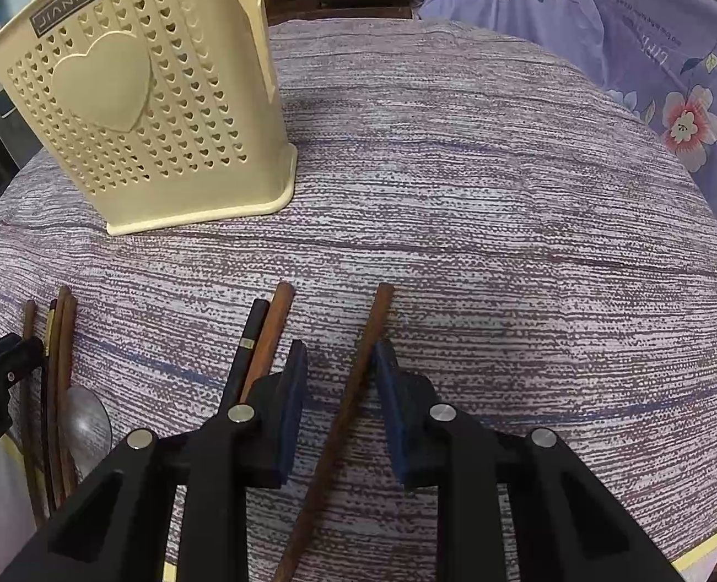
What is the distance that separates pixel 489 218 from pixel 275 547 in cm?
17.7

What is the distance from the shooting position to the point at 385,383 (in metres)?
0.096

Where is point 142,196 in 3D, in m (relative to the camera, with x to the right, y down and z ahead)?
(-0.121, -0.051, 0.157)

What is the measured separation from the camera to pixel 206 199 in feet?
0.545

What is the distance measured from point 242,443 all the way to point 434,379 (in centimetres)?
7.9

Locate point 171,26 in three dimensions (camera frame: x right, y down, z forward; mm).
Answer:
(-68, -96, 81)

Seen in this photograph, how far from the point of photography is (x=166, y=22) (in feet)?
0.256

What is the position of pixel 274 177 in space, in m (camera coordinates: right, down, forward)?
(-0.043, -0.058, 0.164)

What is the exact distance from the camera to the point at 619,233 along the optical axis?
151 mm

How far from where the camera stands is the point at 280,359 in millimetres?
134

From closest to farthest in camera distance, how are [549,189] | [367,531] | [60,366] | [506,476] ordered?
[506,476]
[367,531]
[60,366]
[549,189]

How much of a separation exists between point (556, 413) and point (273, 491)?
112mm

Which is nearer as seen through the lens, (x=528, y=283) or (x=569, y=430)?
(x=569, y=430)

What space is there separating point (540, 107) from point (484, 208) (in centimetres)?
14.2

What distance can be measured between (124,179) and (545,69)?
0.380 metres

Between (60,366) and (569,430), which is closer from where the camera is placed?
(569,430)

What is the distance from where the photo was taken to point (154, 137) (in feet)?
0.409

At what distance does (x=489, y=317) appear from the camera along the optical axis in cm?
13.6

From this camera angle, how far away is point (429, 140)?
0.196 m

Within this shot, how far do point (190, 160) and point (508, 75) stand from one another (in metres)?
0.283

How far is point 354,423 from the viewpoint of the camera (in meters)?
0.119

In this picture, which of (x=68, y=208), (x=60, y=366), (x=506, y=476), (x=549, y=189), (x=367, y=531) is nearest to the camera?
(x=506, y=476)

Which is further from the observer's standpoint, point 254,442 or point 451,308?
point 451,308
